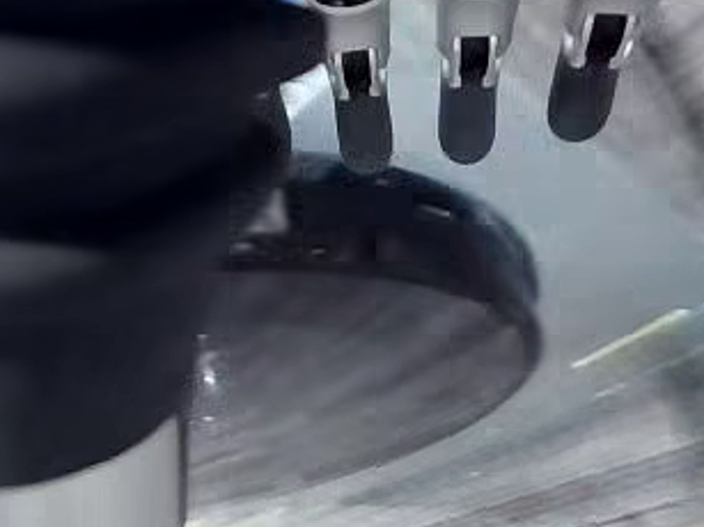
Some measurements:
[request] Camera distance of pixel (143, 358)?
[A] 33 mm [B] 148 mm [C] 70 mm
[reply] [C]
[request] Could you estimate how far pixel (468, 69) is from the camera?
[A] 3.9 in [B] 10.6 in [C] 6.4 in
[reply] [C]
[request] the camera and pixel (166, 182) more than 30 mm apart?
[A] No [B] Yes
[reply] [B]
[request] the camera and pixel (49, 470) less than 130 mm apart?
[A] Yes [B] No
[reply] [A]
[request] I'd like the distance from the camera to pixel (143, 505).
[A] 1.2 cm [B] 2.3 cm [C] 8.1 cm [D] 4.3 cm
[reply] [C]
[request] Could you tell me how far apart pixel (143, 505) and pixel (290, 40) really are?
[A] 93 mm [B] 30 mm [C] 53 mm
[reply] [C]
